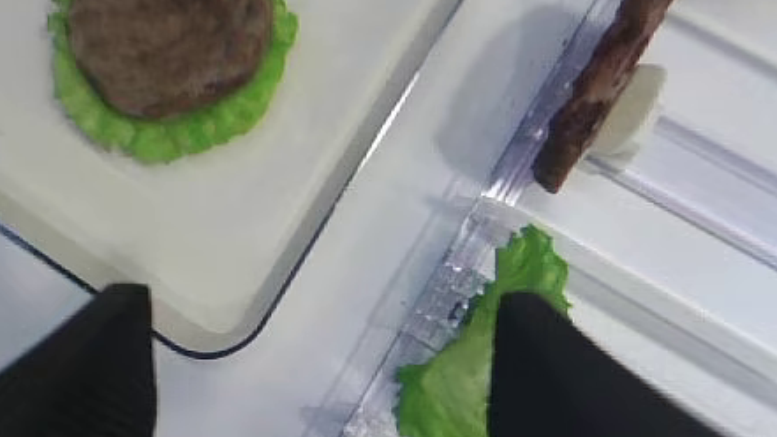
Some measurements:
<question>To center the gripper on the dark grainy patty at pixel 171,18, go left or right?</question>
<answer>left</answer>
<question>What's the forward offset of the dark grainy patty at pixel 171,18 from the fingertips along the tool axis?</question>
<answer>approximately 26.8 cm</answer>
